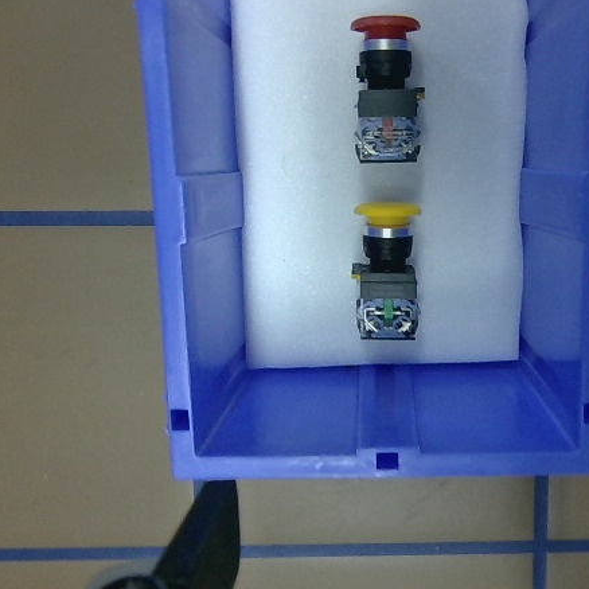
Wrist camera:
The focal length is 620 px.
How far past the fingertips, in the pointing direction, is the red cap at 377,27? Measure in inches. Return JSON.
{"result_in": 7.5}
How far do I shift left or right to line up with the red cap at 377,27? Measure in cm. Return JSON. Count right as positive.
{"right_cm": -1.8}
